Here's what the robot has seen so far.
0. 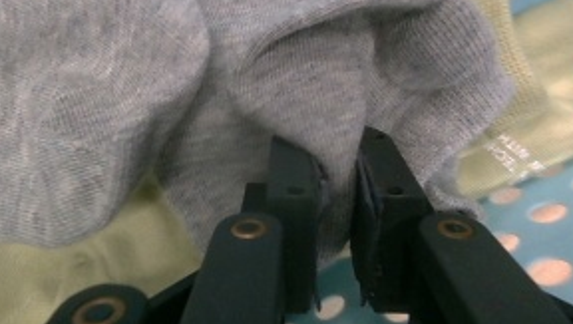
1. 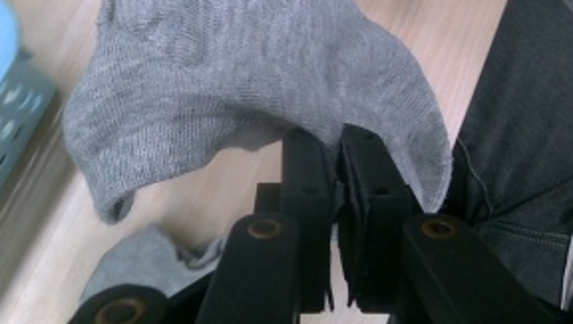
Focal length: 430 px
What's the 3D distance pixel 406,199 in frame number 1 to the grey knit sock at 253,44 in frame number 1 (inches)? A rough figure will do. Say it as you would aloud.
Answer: two inches
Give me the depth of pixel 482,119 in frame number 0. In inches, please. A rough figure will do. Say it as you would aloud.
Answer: four inches
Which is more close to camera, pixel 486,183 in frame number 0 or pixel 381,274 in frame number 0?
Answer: pixel 381,274 in frame number 0
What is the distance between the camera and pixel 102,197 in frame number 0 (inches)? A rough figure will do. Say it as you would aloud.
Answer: four inches
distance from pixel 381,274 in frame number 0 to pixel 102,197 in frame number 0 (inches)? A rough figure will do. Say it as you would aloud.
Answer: two inches
